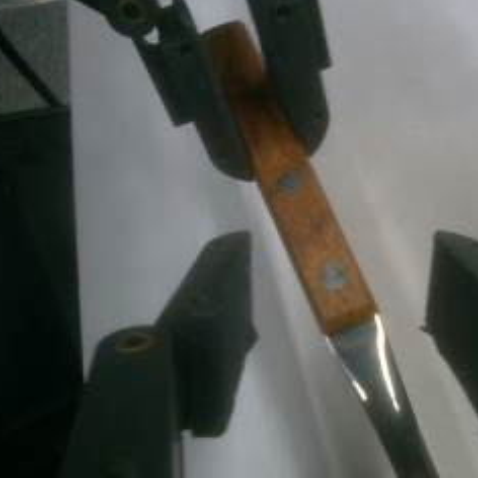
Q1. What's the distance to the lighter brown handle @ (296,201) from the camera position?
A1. about 10.3 centimeters

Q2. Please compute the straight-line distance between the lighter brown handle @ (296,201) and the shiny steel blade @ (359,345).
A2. about 3.5 centimeters

